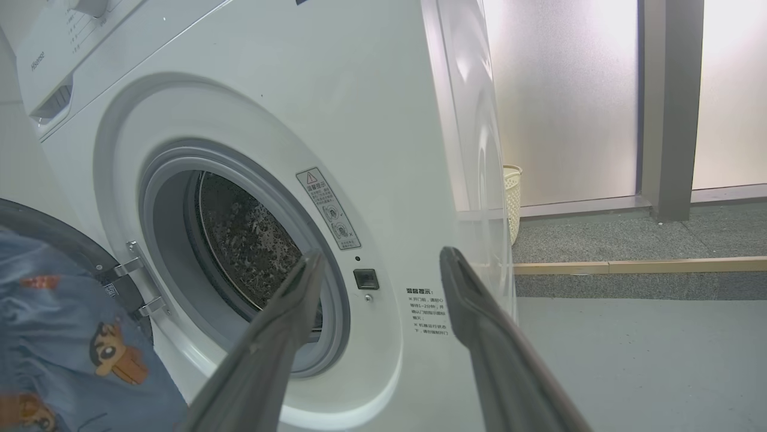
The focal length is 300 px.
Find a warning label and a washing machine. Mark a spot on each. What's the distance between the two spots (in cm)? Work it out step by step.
Warning label: at (310, 177), depth ≈ 27.1 cm
Washing machine: at (294, 113), depth ≈ 23.3 cm
Offset in the image plane ≈ 4.7 cm
Depth offset = 27.1 - 23.3 = 3.8 cm
Distance = √(offset in the image plane² + depth offset²) = √(4.7² + 3.8²) = 6.0 cm
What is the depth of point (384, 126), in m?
0.21
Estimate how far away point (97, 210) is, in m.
0.43
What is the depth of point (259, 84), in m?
0.23
